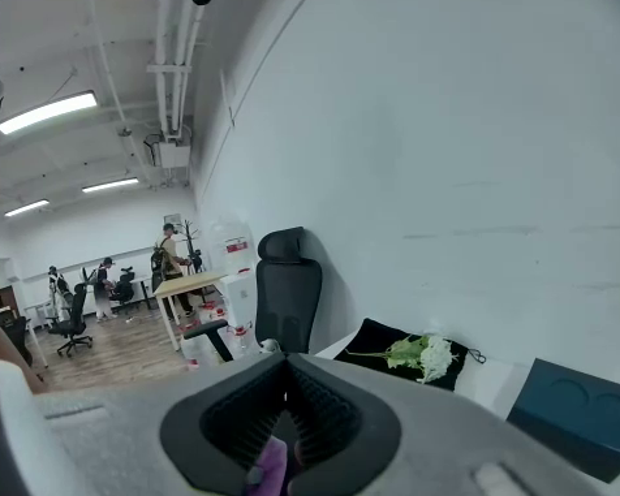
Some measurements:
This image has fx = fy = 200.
Operator: Can you tell how much farther the camera is from point (184, 359) than from point (349, 176)?
Robot: 1.12 metres
Operator: which is nearer, point (176, 165) or point (433, 277)
Robot: point (433, 277)
Operator: Please tell me the depth of point (129, 289) as seen from the camera.
Robot: 3.47 metres
Operator: How far does the camera sit from point (149, 138)?
Robot: 2.29 metres
Operator: Say how far point (184, 359) is from point (149, 138).
Robot: 3.23 metres
